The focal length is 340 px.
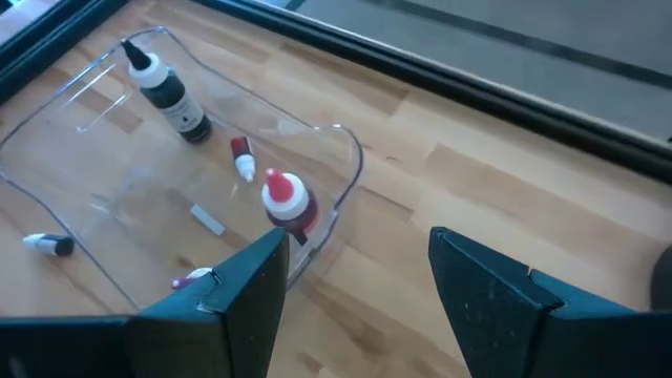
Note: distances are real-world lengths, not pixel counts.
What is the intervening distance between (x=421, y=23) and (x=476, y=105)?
5.207 ft

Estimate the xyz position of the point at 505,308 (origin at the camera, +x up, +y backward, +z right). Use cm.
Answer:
(-2.5, -7.0, 3.5)

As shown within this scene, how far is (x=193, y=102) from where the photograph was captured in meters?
0.338

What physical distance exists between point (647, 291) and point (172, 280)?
15.00 inches

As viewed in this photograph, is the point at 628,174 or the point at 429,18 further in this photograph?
the point at 429,18

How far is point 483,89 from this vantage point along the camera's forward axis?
1.101ft

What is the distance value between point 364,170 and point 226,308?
276 mm

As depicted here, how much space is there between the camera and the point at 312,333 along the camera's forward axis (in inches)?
10.61

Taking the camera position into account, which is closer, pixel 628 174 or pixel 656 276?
pixel 656 276

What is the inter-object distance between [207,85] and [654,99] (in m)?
1.740

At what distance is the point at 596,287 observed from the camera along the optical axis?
259mm

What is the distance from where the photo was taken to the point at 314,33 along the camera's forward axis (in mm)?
405

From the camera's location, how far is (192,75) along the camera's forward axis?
1.372ft

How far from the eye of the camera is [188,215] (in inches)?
13.01

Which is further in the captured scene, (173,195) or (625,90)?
(625,90)

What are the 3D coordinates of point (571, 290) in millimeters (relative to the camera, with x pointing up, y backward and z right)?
(-20, -67, 47)

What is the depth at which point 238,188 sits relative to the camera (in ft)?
1.108

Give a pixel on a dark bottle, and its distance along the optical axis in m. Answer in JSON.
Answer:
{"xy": [167, 95], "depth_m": 0.307}
